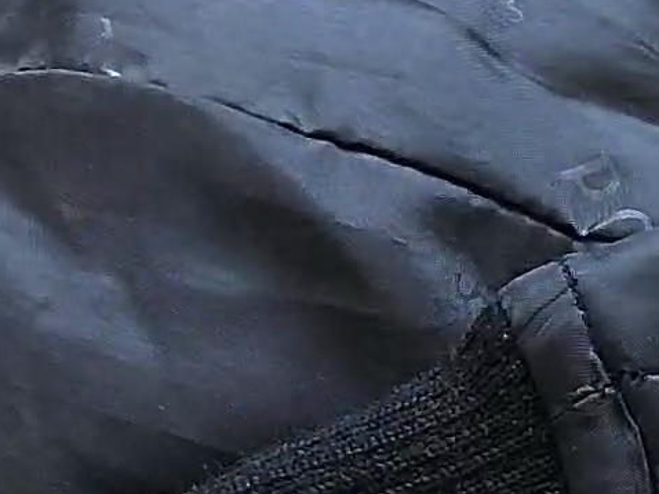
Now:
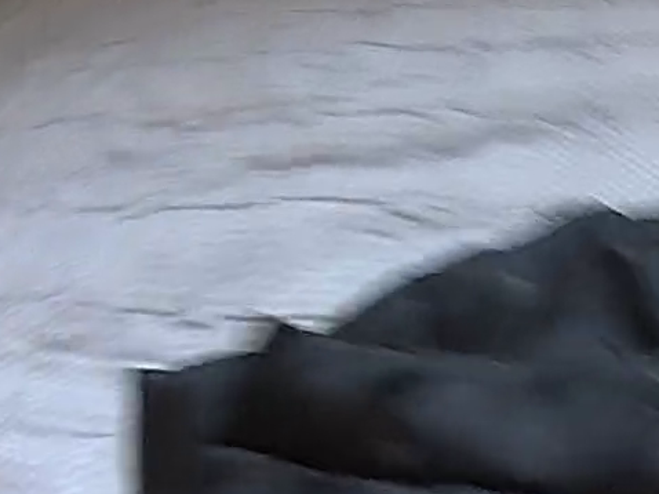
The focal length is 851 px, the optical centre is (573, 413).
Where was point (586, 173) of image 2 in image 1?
out of view
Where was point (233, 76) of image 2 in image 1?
out of view
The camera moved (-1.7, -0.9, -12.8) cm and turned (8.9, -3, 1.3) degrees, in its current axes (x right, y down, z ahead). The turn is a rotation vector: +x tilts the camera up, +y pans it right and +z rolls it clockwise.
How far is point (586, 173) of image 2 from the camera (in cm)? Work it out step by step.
Match in image 1: out of view, so can't triangulate
Depth by eye ~ 37.9 cm
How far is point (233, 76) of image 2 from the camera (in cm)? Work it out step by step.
Match in image 1: out of view, so can't triangulate
Depth by eye ~ 44.1 cm
